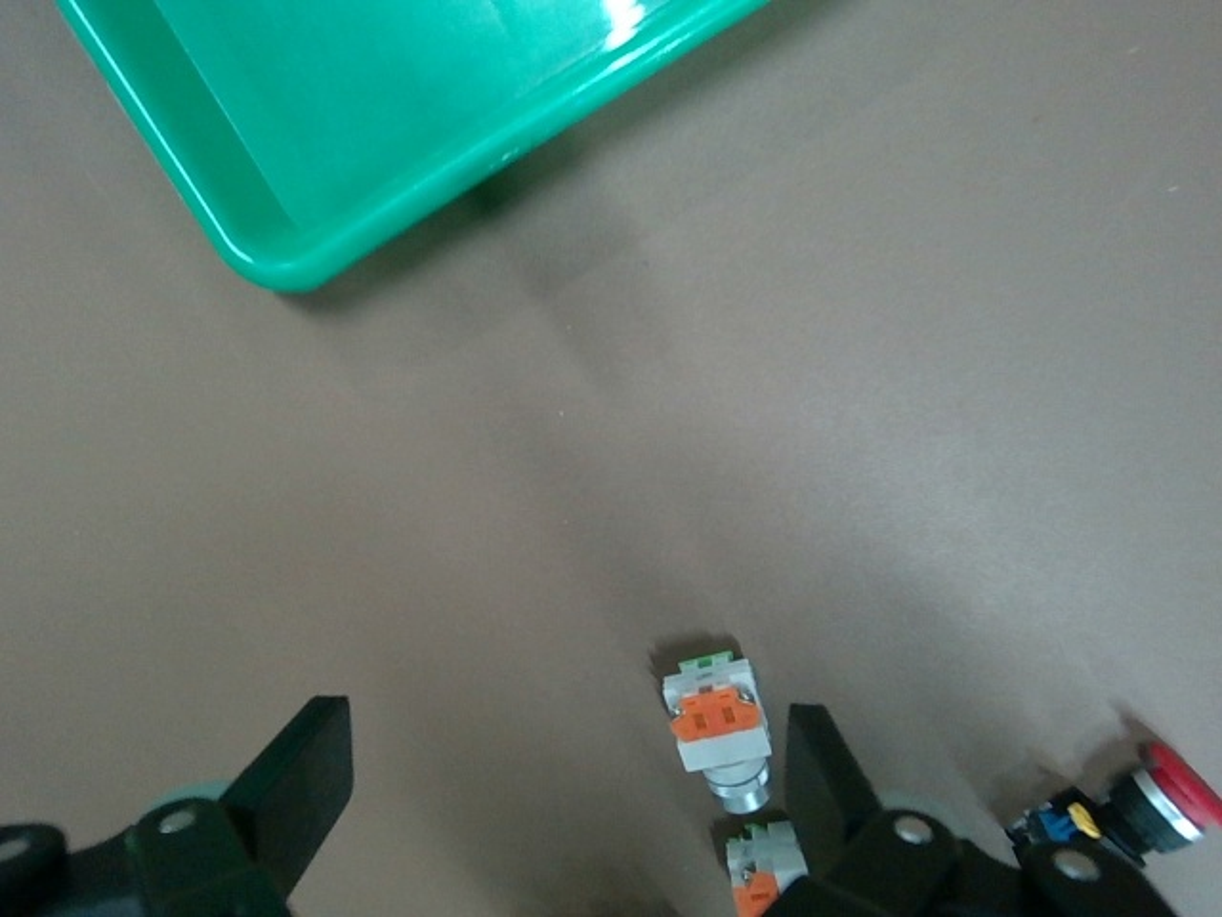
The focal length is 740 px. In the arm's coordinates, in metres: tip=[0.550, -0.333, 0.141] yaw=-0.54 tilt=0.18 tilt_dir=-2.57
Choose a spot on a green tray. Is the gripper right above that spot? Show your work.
Green tray: at (312, 125)
Where the gripper would land: (620, 528)
Offset right in the image ≈ -0.109 m
Offset up in the image ≈ 0.157 m
Image right, in the arm's axes = (cos(yaw), sin(yaw)) = (cos(-0.54), sin(-0.54)) = (0.858, -0.514)
Image up, in the arm's axes = (-sin(yaw), cos(yaw)) = (0.514, 0.858)
Move = offset right × image right + offset up × image up = -0.109 × (0.858, -0.514) + 0.157 × (0.514, 0.858) = (-0.013, 0.191) m
Goal = tip + move = (0.550, -0.333) + (-0.013, 0.191) = (0.537, -0.142) m
Distance to move = √((-0.013)² + 0.191²) = 0.191 m
Lined up (within 0.02 m)? 0.191 ≥ 0.02, so no
